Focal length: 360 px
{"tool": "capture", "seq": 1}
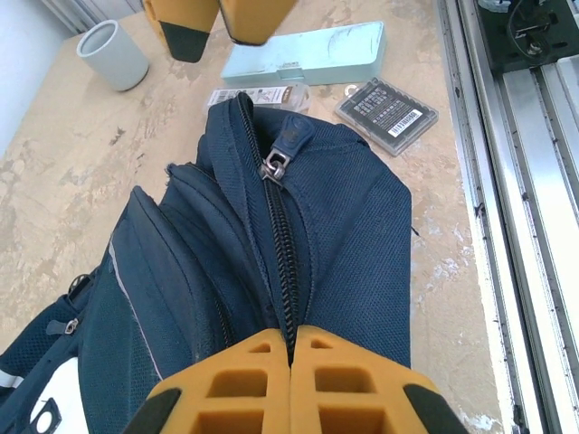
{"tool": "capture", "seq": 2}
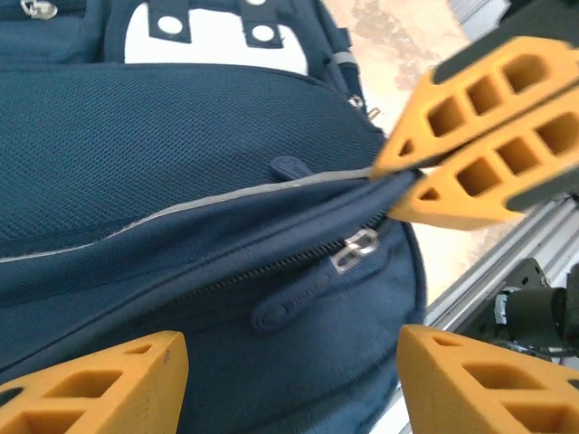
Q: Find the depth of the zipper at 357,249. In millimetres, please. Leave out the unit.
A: 118
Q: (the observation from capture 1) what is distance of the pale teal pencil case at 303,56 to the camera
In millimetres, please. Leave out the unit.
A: 396
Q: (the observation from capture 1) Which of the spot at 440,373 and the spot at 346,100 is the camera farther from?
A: spot at 346,100
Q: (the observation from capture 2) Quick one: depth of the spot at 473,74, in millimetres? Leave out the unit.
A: 100
